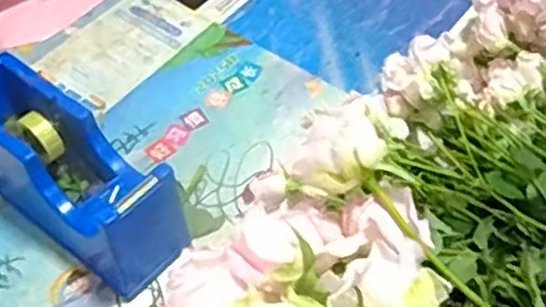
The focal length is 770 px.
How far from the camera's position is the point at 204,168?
70.9 centimetres

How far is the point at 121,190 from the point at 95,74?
0.659 ft

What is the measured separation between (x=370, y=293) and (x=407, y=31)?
61.7 cm

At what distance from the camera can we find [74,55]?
805 millimetres

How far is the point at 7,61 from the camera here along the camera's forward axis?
2.126ft

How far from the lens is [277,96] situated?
755 mm

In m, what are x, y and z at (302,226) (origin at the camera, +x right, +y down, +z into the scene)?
(0.011, 0.027, 0.282)

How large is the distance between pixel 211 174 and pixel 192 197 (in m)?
0.03

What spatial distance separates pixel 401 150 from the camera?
0.61 m

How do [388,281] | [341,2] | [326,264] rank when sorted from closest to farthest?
[388,281]
[326,264]
[341,2]

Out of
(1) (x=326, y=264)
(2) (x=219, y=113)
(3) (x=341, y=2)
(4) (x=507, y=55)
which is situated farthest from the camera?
(3) (x=341, y=2)

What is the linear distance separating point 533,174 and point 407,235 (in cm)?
33.8

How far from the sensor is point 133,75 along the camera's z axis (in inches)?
30.96

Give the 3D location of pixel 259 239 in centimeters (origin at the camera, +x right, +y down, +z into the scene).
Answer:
(-0.4, 2.8, 25.0)

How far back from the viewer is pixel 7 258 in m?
0.66

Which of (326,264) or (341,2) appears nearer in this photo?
(326,264)

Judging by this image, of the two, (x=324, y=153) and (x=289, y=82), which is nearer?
(x=324, y=153)

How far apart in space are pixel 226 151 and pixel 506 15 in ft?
0.92

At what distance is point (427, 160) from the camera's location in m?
0.61

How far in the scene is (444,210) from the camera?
0.60 meters

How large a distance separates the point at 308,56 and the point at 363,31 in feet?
0.23

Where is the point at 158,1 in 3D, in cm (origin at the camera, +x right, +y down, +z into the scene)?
(-12.6, -16.8, 85.0)

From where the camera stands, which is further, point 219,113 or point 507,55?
point 219,113
